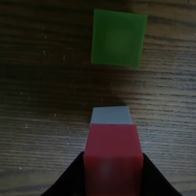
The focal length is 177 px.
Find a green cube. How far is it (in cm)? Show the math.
Position in the image: (118, 37)
Endpoints: (115, 64), (120, 11)
Apparent size = sqrt((120 - 115)^2 + (64 - 11)^2) = 53 px
Real size ≈ 2.5 cm
Depth = focal length * real size / apparent size = 177 * 2.5 / 53 = 8.3 cm
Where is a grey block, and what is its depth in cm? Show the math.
Position in the image: (111, 115)
Endpoints: (91, 115), (129, 114)
Apparent size = sqrt((129 - 91)^2 + (115 - 114)^2) = 38 px
Real size ≈ 2.5 cm
Depth = focal length * real size / apparent size = 177 * 2.5 / 38 = 11.6 cm
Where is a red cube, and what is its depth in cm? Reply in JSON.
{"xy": [113, 142], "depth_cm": 8.5}
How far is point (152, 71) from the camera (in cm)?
12.0
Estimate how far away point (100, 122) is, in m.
0.110
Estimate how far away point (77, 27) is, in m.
0.110
